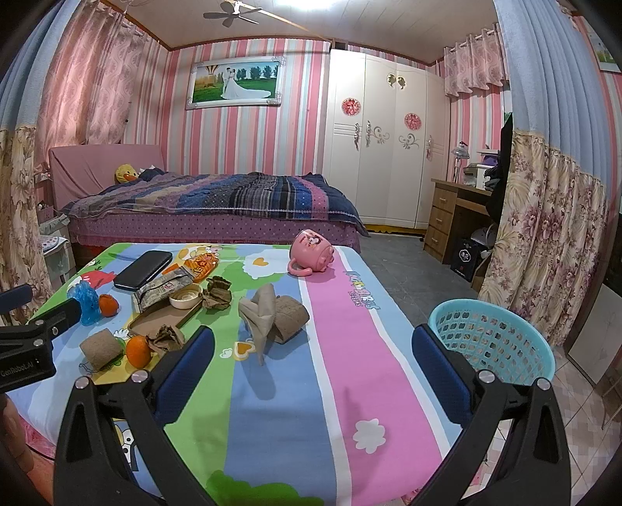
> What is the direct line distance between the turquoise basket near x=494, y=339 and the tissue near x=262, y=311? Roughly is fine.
Around 0.45 m, point to point.
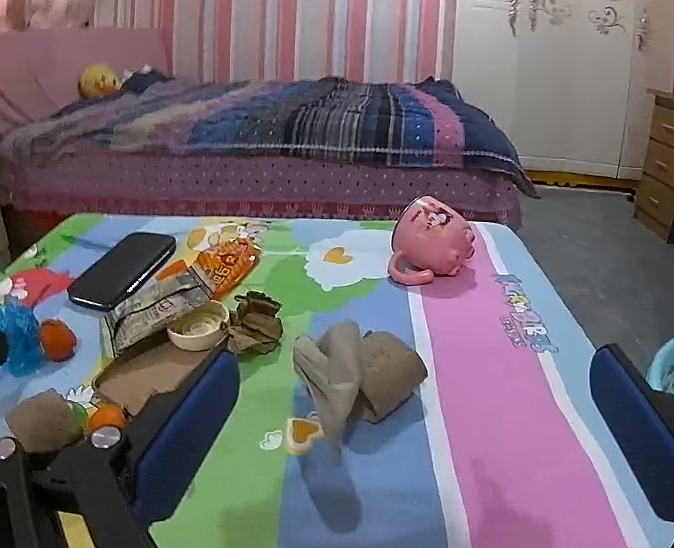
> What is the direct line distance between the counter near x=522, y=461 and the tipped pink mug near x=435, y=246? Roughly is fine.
Around 0.25 m, point to point.
